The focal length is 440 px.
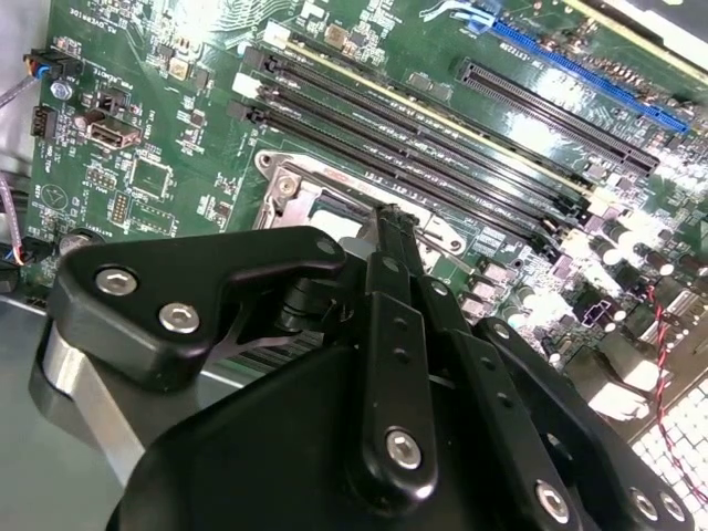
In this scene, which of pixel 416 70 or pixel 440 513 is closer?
pixel 440 513

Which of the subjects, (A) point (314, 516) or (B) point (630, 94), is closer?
(A) point (314, 516)

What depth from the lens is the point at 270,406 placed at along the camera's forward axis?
6.9 centimetres

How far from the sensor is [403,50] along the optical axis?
0.17 metres

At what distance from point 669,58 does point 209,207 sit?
172 mm

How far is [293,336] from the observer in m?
0.11

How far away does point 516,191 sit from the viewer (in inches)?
7.40

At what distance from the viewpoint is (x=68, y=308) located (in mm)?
68

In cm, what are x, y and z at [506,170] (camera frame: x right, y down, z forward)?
(6.5, -3.9, 18.4)

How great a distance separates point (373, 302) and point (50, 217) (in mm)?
186

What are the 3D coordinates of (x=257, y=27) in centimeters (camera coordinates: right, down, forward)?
(-3.6, -9.0, 16.5)

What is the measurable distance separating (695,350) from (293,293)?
19.3cm

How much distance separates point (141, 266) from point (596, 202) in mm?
165

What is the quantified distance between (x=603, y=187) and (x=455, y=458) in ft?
0.52

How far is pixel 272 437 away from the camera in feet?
0.21

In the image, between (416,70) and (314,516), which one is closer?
(314,516)

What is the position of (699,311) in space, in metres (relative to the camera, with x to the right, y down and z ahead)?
(0.158, 0.022, 0.197)

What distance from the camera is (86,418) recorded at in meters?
0.07

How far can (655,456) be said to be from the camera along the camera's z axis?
0.20 metres

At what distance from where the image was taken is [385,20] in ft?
0.53
